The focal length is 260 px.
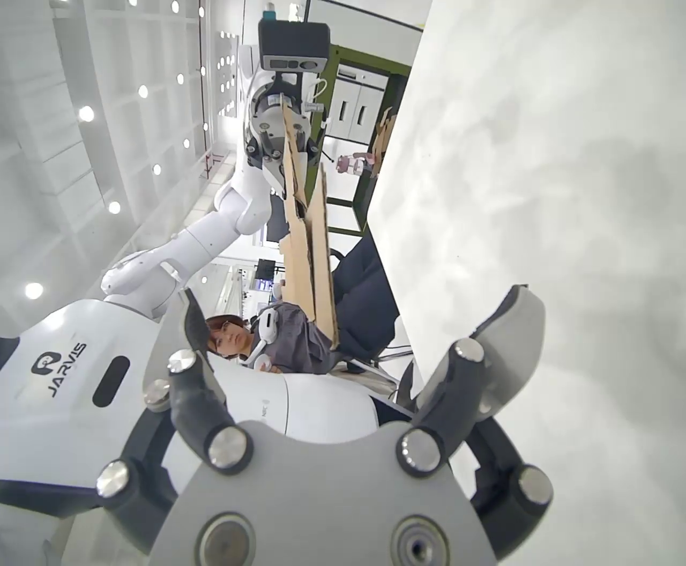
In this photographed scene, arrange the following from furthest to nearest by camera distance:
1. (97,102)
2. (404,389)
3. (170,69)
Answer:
(170,69) > (97,102) > (404,389)

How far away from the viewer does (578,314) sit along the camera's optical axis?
18.5cm

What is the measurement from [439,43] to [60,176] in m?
5.223

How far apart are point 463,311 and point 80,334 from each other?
51.9cm

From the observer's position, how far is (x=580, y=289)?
0.185 meters

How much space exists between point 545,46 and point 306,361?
99.9 cm

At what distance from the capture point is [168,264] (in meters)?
0.525

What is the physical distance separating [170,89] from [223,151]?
1.906 metres

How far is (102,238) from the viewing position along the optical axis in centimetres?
432.3

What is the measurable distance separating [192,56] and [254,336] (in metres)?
7.229

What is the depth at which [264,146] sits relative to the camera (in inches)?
11.25

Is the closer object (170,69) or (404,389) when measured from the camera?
(404,389)

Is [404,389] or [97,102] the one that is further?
[97,102]

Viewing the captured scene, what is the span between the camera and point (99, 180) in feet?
13.394

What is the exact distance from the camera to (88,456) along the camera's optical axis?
0.280 m

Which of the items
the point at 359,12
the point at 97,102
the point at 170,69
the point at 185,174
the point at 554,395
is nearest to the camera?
the point at 554,395

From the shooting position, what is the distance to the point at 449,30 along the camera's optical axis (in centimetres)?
38.3

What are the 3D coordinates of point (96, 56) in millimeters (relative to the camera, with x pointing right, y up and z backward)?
(-3479, 3222, -3411)

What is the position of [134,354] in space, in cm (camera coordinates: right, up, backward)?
(-29.1, -12.2, -36.8)

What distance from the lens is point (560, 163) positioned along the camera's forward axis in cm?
20.7

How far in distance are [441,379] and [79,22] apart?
5783 millimetres

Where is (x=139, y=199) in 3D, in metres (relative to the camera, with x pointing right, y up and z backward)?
(-3.804, 1.434, -4.938)

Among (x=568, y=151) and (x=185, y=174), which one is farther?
(x=185, y=174)
